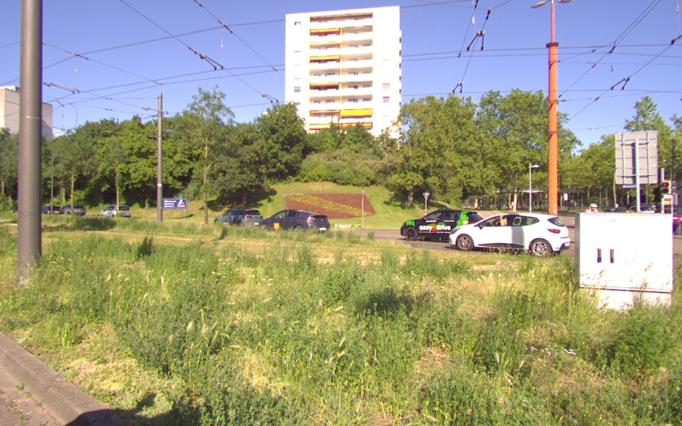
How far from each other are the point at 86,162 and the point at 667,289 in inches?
1672

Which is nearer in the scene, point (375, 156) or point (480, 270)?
point (480, 270)

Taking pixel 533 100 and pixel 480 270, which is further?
pixel 533 100

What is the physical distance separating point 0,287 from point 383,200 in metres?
45.1

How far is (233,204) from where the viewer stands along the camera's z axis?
4909 centimetres

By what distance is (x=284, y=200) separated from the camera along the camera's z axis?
162 feet

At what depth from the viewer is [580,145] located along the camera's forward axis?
72.3 meters

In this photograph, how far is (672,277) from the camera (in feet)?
21.6

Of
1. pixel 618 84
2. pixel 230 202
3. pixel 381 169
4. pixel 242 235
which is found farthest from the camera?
pixel 381 169

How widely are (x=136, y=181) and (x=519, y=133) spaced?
2207 inches

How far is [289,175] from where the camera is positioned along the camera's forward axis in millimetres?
54120

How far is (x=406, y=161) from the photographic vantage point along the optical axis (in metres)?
51.3

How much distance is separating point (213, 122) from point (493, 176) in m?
55.3

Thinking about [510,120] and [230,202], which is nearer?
[230,202]

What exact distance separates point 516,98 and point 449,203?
27.2 metres

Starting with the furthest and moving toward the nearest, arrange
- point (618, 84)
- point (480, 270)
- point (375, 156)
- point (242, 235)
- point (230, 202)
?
point (375, 156), point (230, 202), point (242, 235), point (618, 84), point (480, 270)

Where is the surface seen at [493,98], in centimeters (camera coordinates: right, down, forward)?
(2480, -1820, 7521)

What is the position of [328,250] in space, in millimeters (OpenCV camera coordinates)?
(-462, 1222, 15498)

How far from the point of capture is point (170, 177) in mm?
59044

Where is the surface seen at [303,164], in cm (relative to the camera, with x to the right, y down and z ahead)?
(-462, -580, 5434)

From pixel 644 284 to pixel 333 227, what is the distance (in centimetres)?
1627

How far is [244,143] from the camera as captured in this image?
1758 inches

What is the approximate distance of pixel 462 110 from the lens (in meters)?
76.6
